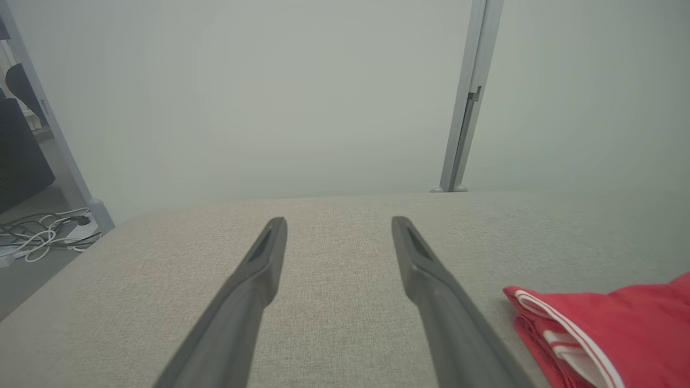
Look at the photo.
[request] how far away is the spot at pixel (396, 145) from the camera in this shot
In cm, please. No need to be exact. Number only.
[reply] 73
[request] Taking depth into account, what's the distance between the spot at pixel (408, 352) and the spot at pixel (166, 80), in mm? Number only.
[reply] 763
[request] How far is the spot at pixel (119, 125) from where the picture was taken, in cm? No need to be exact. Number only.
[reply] 66
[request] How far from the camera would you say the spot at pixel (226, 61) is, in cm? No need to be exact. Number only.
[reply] 62
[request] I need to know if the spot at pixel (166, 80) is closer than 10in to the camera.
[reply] nope
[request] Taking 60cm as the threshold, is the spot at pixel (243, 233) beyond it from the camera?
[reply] nope
